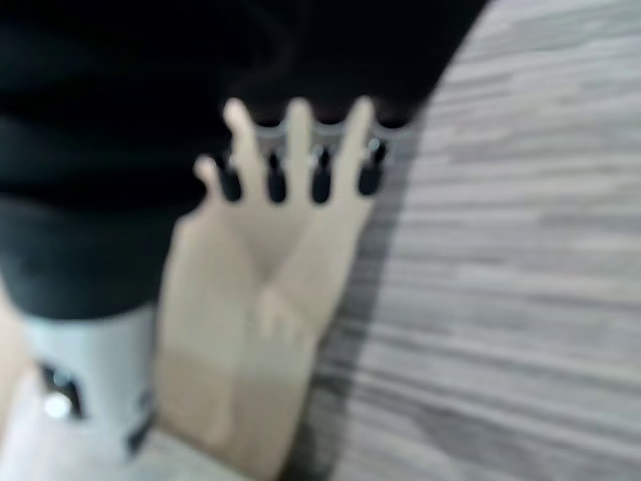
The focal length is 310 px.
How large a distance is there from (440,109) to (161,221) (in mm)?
776

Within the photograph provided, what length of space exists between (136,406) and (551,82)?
83.7cm

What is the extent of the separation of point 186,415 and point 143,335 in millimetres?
167

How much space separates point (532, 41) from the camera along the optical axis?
0.701 m

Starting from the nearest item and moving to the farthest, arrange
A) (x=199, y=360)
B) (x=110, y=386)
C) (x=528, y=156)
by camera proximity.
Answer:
1. (x=110, y=386)
2. (x=199, y=360)
3. (x=528, y=156)

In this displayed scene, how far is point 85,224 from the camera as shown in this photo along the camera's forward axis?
0.321 ft

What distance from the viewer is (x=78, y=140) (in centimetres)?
6.2

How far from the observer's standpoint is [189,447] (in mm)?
266

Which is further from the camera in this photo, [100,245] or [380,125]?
[100,245]

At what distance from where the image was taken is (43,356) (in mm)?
142

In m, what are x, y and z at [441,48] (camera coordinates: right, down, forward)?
(0.030, -0.046, 0.070)

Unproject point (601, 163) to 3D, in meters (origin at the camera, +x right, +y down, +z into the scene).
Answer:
(0.456, -0.142, 0.485)

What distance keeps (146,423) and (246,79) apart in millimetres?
198

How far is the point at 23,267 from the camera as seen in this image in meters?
0.108

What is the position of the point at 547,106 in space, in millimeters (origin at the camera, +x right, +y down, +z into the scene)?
(453, -279, 592)

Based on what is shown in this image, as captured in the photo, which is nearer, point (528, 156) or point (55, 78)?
point (55, 78)

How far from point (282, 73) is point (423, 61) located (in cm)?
3.2

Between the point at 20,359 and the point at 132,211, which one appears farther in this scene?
the point at 20,359

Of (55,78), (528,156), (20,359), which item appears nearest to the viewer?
(55,78)

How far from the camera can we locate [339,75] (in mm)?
72

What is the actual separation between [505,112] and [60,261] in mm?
764

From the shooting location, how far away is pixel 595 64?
0.590 m

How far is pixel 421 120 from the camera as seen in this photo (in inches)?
28.79
